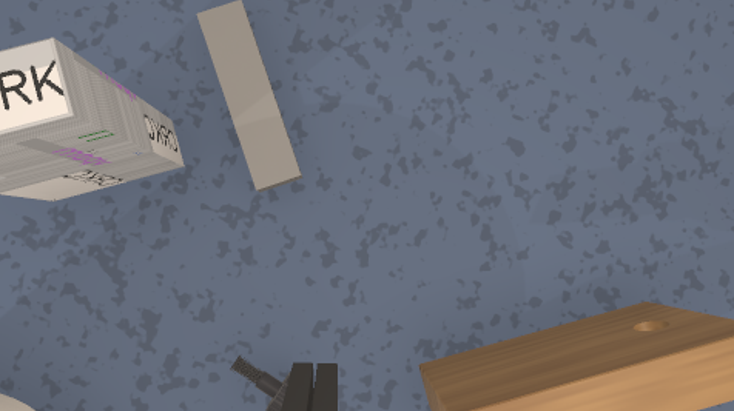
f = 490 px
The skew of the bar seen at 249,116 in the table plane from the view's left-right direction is 71°.
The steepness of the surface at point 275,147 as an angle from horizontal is 0°.
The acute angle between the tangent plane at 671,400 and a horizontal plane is 0°.
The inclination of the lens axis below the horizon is 85°.
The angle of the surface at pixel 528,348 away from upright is 0°.
